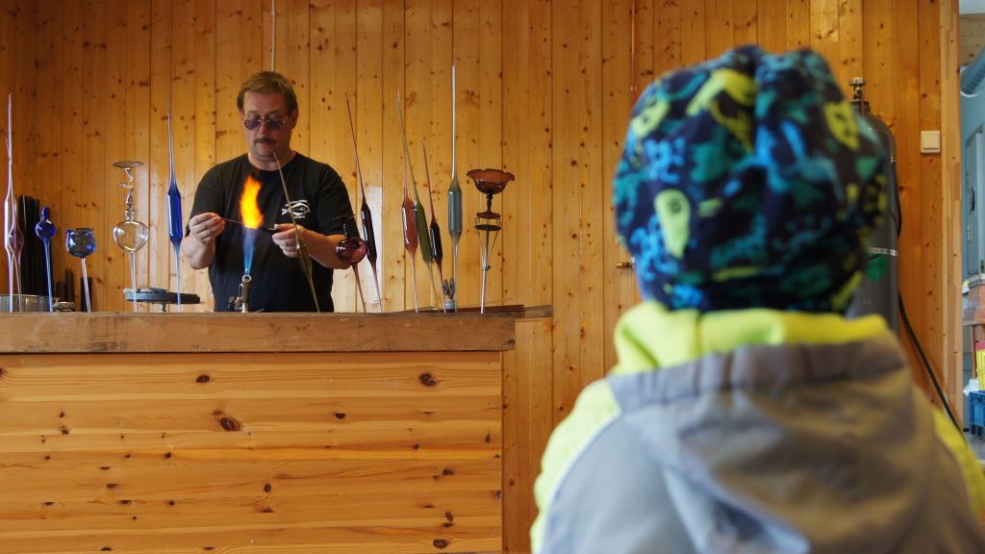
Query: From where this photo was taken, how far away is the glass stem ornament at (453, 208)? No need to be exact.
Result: 3.1 m
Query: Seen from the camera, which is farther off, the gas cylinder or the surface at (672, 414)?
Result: The gas cylinder
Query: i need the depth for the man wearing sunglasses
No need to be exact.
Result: 3.5 m
